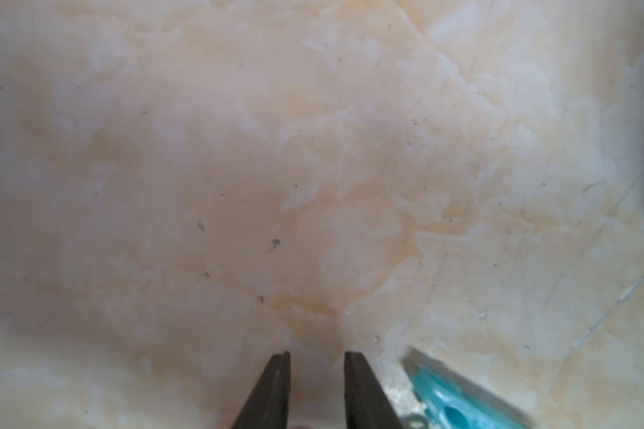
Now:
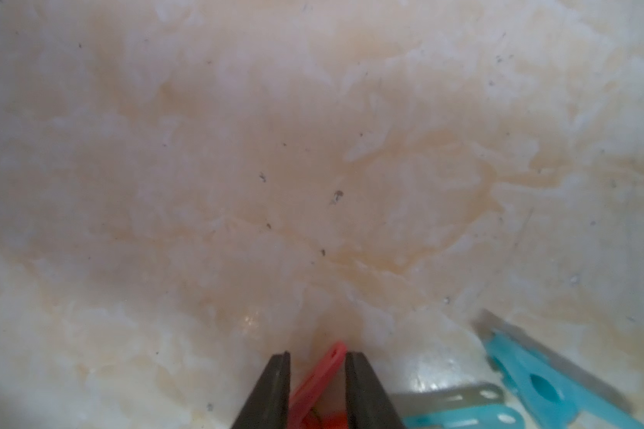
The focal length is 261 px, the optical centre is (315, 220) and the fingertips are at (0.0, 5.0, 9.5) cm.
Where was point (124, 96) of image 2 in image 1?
[52, 143]
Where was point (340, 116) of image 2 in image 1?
[276, 169]
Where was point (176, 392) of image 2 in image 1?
out of view
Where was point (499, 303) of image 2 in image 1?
[422, 339]
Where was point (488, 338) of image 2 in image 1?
[413, 372]
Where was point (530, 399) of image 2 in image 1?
[447, 427]
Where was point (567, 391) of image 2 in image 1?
[475, 418]
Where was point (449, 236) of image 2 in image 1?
[376, 280]
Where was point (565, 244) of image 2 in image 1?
[474, 284]
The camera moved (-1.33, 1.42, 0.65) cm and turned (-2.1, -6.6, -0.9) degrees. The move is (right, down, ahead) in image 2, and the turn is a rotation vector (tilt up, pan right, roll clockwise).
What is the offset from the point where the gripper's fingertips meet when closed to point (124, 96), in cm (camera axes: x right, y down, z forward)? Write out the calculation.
In image 1: (52, 143)
Lens distortion: small
Corrected for the turn = (52, 143) rotated by (2.1, 6.6, 0.9) degrees = (105, 137)
Disparity in y = 137 - 96 = 41 px
Pixels from centre = 137 - 220 = -83 px
Depth = (focal length * move down - pixels from centre * move ahead) / disparity = (261 * 1.42 - (-83) * 0.65) / 41 = (370.62 - (-53.95)) / 41 = 424.57 / 41 = 10.4 cm
Right of the camera ~ -7.6 cm
Down from the camera ~ -4.6 cm
Offset = (right, down, depth) - fingertips = (-7.6, -4.6, 10.4) - (0.0, 5.0, 9.5) = (-7.6, -9.6, 0.9) cm
Would the fingertips close on that exact spot? no
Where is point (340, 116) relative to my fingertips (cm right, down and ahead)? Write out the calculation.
In image 1: (276, 169)
Lens distortion: small
Corrected for the turn = (276, 169) rotated by (2.1, 6.6, 0.9) degrees = (307, 159)
Disparity in y = 159 - 116 = 43 px
Pixels from centre = 159 - 220 = -61 px
Depth = (focal length * move down - pixels from centre * move ahead) / disparity = (261 * 1.42 - (-61) * 0.65) / 43 = (370.62 - (-39.65)) / 43 = 410.27 / 43 = 9.5 cm
Right of the camera ~ 0.9 cm
Down from the camera ~ -3.6 cm
Offset = (right, down, depth) - fingertips = (0.9, -3.6, 9.5) - (0.0, 5.0, 9.5) = (0.9, -8.6, 0.0) cm
Would the fingertips close on that exact spot? no
